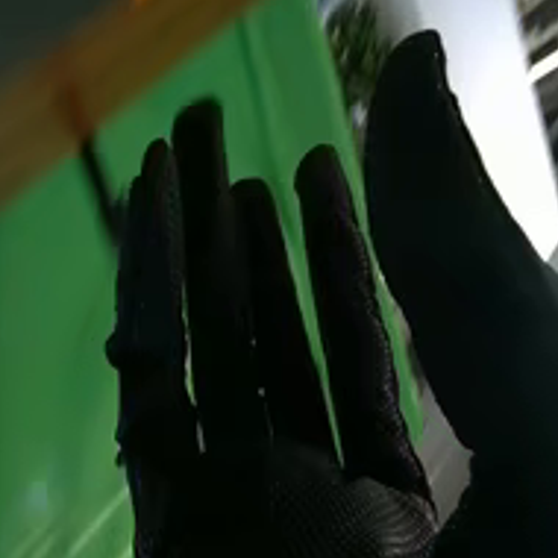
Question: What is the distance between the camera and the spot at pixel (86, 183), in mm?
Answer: 378 mm

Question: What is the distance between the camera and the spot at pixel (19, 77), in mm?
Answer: 238 mm

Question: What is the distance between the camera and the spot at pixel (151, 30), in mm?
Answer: 310 mm

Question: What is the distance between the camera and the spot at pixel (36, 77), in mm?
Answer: 249 mm

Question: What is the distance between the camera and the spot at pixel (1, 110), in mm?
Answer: 248 mm

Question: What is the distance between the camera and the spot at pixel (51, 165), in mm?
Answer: 346 mm

